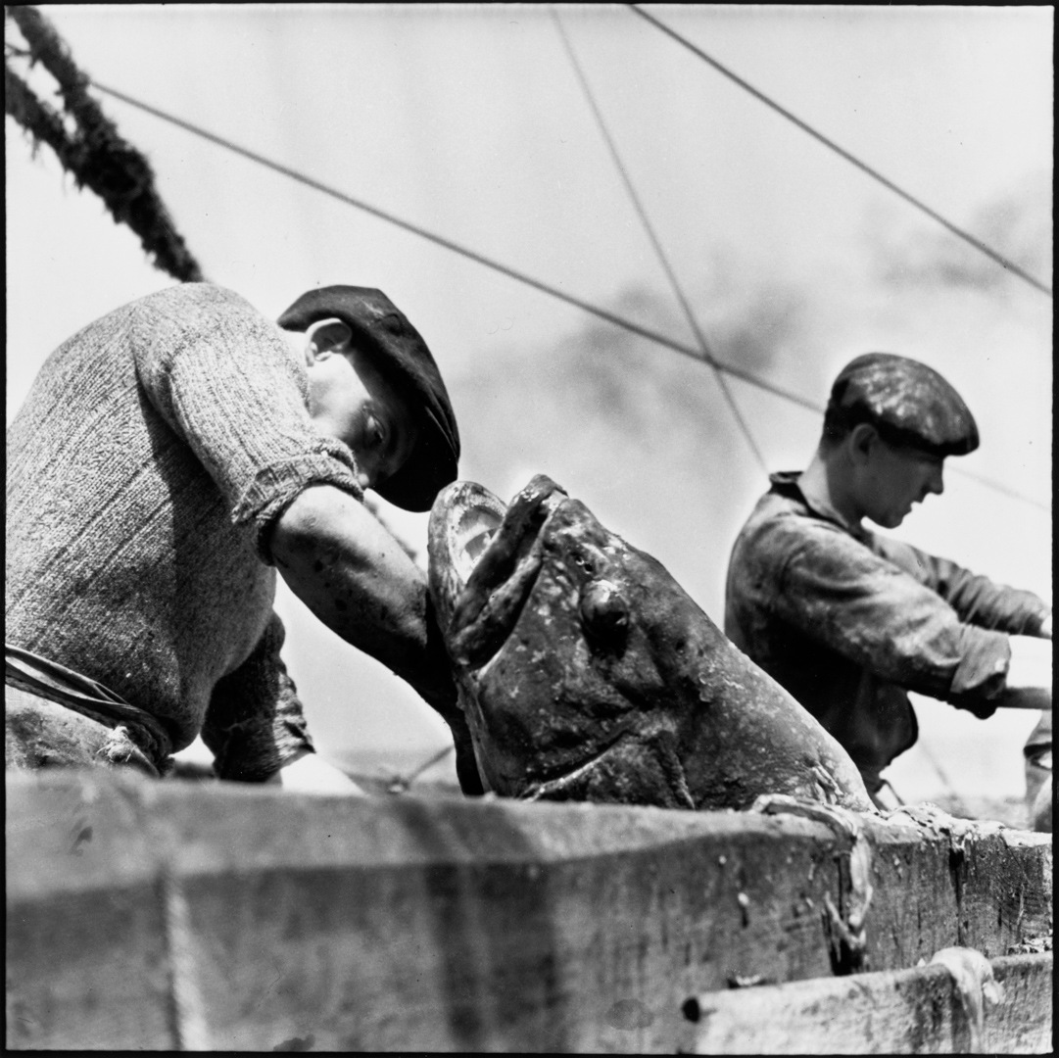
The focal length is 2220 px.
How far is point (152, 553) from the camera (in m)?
3.072
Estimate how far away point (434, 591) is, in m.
2.932
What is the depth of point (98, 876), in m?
2.006
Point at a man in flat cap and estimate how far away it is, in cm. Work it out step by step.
Location: (213, 529)
Edges: (86, 761), (357, 287)
Apparent size = √((357 − 86)² + (761 − 287)²) = 546 px
Physical size ≈ 76.0 cm
Distance = focal length × physical size ÷ apparent size = 2220 × 76.0 ÷ 546 = 309.0 cm
